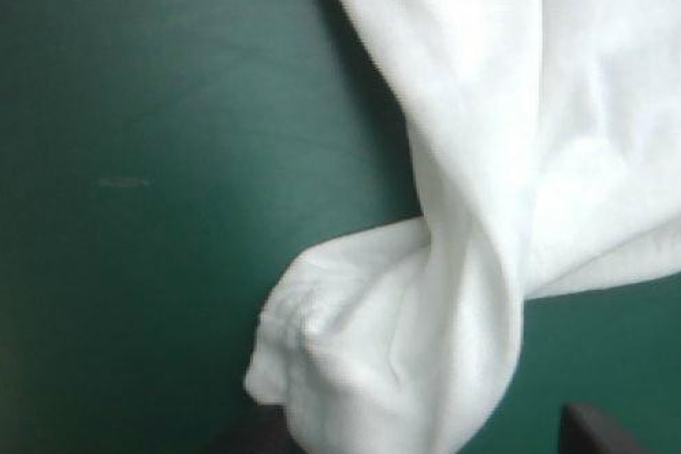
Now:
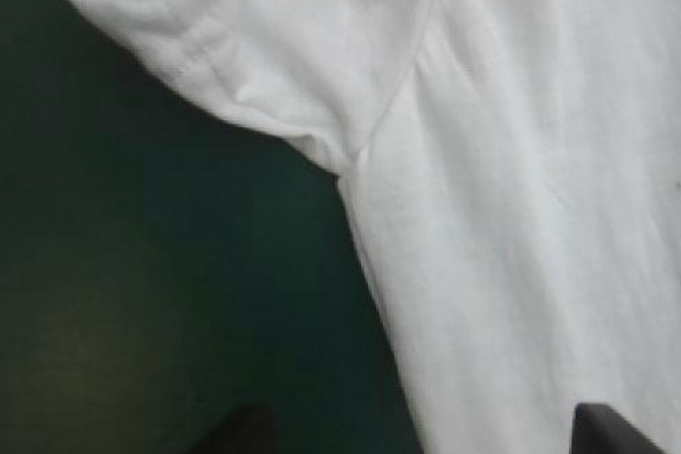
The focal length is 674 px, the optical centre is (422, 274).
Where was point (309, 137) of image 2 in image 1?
out of view
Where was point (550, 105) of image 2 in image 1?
out of view
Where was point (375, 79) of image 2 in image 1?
out of view
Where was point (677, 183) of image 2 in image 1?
out of view
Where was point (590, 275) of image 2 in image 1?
out of view
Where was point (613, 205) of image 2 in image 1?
out of view
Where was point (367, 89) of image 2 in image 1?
out of view
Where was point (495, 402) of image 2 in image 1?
out of view
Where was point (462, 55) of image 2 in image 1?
out of view
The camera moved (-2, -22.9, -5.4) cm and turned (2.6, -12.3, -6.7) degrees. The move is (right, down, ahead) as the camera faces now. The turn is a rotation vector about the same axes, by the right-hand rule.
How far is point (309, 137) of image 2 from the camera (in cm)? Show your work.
Match in image 1: out of view, so can't triangulate
Depth by eye ~ 18.2 cm
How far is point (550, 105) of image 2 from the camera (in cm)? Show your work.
Match in image 1: out of view, so can't triangulate
Depth by eye ~ 18.6 cm
